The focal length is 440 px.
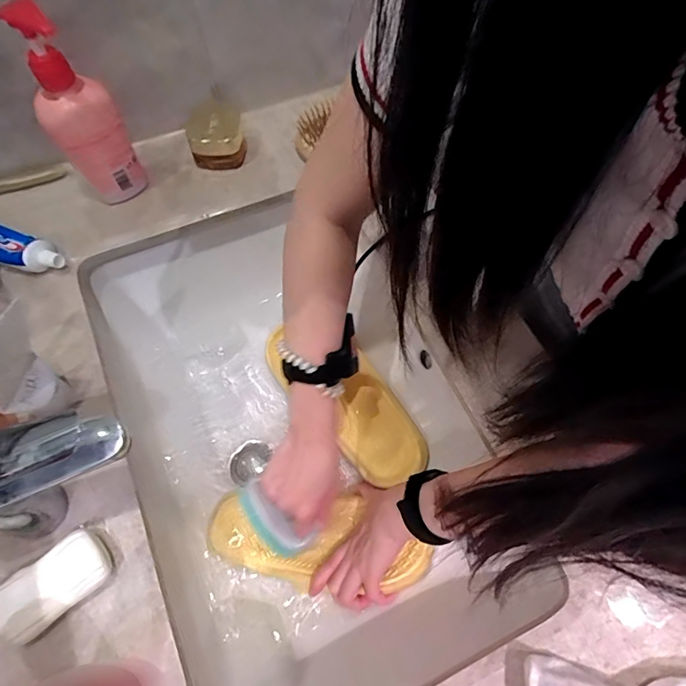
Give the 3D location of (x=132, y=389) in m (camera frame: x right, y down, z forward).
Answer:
(-0.270, 0.061, 0.569)

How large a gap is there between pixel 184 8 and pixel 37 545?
1.727 ft

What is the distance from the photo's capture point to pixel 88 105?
1.423 ft

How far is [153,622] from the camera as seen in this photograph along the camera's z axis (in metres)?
0.341

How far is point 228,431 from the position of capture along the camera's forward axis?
0.574 m

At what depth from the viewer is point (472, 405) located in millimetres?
424

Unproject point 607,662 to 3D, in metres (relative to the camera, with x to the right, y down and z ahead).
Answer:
(0.208, 0.250, 0.333)

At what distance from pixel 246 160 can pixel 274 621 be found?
0.534 m

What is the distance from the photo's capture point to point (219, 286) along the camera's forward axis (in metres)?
0.607

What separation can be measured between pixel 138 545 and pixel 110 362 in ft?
0.893

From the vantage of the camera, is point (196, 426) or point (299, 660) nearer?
point (299, 660)

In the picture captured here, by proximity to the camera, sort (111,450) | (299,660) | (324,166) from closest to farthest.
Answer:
(111,450) < (324,166) < (299,660)

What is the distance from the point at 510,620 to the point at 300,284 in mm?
356

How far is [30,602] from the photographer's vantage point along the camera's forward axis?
1.077ft

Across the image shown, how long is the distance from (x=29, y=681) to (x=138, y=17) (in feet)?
2.005

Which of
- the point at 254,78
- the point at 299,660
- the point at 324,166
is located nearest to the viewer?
the point at 324,166

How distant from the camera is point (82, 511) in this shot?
0.380 metres

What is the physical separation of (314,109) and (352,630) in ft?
1.975

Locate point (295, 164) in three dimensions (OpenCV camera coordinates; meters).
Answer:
(-0.060, -0.223, 0.563)

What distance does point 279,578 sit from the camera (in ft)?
1.589

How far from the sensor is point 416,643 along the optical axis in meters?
0.411

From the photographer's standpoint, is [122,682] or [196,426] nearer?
[122,682]

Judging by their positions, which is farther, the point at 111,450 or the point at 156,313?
the point at 156,313
